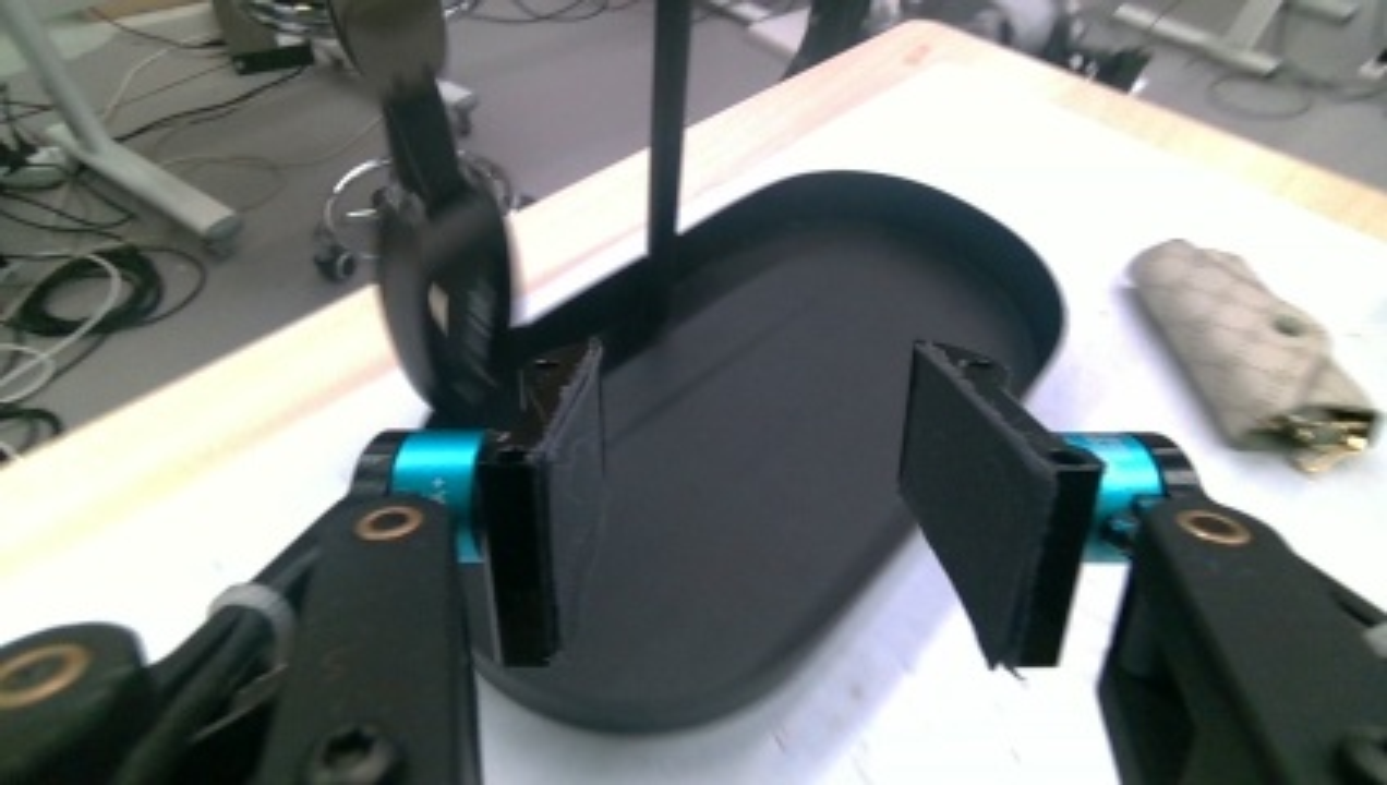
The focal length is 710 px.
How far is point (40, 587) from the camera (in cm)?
22.9
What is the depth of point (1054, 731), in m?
0.216
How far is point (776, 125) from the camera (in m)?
0.475
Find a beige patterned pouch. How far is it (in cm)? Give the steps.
Pixel: (1244, 348)
Edge pixels: (1180, 240), (1327, 467)
Span in pixels = √((1327 - 1180)² + (467 - 240)²) = 270 px
True span ≈ 11.7 cm
Depth = focal length · true span / span in pixels = 710 · 11.7 / 270 = 30.8 cm
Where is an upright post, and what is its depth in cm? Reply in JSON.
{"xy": [665, 148], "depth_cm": 24.7}
